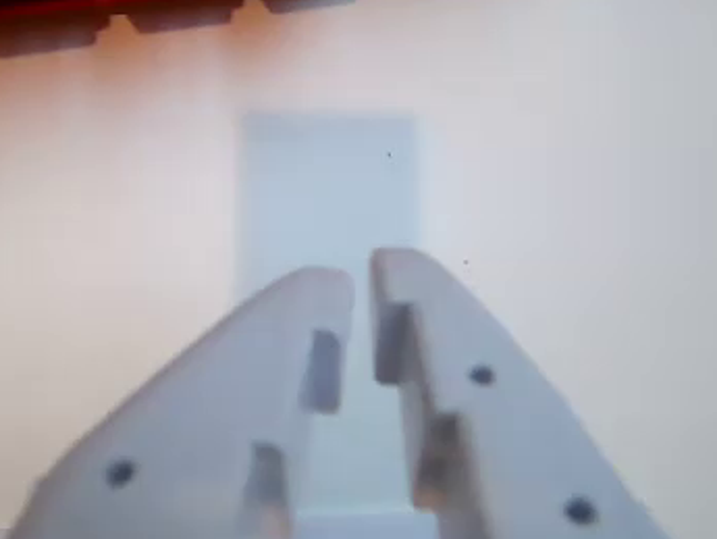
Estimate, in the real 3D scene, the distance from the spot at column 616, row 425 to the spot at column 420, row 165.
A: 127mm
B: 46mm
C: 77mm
C
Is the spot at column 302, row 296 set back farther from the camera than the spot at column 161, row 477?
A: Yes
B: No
A
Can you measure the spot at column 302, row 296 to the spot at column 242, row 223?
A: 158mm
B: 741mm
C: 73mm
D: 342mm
C
